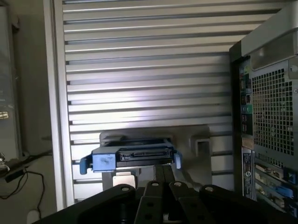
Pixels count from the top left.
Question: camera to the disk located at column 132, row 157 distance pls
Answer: 21.2 centimeters

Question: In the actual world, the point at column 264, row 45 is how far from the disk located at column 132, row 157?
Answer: 23.4 centimeters

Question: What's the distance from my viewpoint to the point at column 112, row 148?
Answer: 23.6 centimeters

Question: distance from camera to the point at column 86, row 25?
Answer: 36.5 centimeters

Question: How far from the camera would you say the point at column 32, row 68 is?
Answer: 119.1 centimeters

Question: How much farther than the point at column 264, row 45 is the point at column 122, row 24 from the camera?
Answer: 11.2 centimeters

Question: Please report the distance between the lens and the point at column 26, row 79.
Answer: 119.1 centimeters

